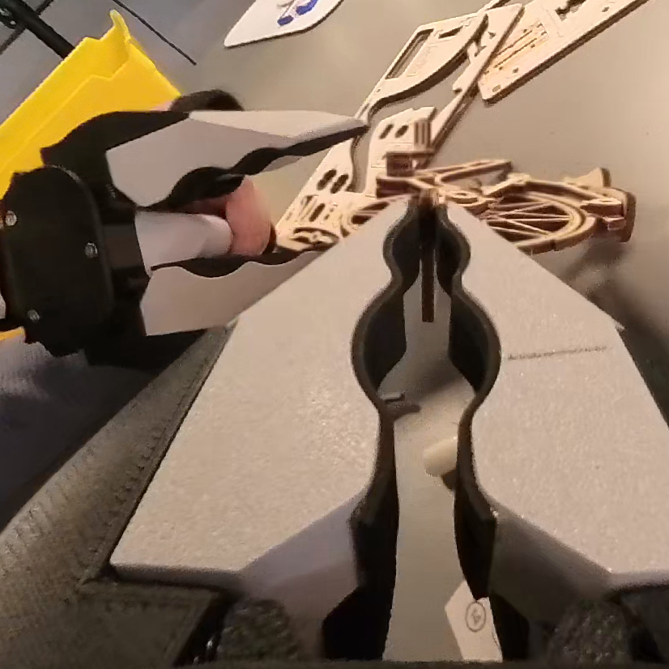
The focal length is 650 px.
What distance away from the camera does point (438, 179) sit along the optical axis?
220 mm

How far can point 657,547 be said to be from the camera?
65mm

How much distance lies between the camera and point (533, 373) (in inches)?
3.37

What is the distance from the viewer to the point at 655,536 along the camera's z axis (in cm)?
6.6

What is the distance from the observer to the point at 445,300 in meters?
0.244

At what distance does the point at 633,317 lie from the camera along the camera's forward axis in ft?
0.594

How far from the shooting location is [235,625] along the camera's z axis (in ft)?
0.213

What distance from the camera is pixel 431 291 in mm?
169
